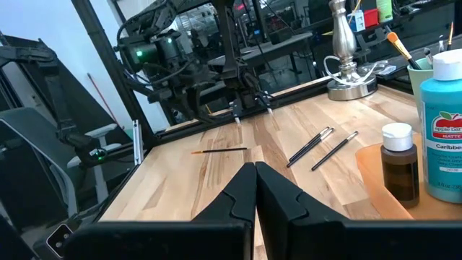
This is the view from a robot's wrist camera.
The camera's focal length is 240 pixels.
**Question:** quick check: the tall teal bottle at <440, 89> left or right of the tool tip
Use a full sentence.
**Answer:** With respect to the fingers, the tall teal bottle at <440, 89> is located on the right.

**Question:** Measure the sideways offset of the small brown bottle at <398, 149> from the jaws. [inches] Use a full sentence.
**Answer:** The side-to-side move that centers the gripper on the small brown bottle at <398, 149> is 6.4 in to the right.

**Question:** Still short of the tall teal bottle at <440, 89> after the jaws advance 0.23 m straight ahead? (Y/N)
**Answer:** N

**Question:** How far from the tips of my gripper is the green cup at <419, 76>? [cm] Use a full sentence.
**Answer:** The green cup at <419, 76> lies roughly 38.7 cm from the fingertips.

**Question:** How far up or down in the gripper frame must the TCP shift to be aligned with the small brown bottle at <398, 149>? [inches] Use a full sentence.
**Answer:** In the gripper's own frame, the vertical correction needed to align with the small brown bottle at <398, 149> is 2.0 in down.

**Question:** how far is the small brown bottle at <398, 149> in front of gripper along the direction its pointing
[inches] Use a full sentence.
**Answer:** The gripper's remaining advance to be level with the small brown bottle at <398, 149> is 5.1 in.

